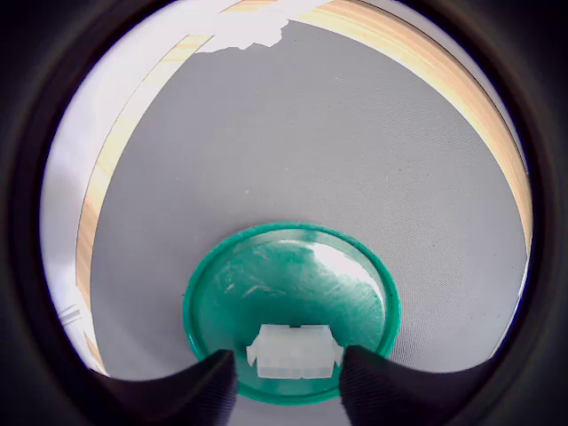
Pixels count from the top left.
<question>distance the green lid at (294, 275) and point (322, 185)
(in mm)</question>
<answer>~33 mm</answer>
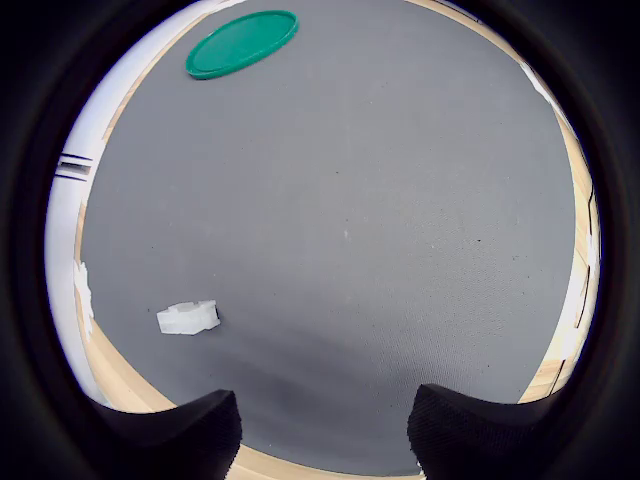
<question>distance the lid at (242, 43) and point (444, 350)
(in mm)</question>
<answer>~212 mm</answer>
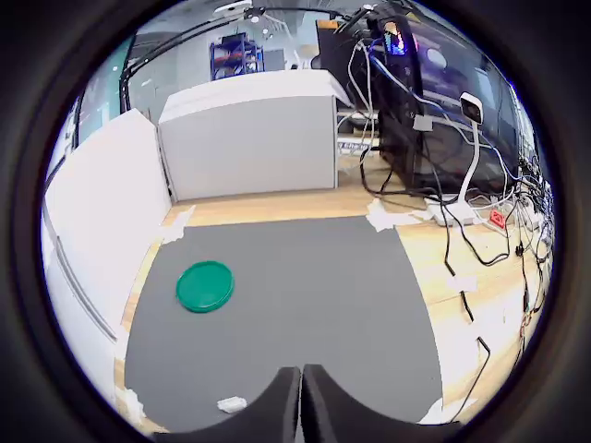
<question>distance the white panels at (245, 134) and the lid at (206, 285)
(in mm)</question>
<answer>~260 mm</answer>
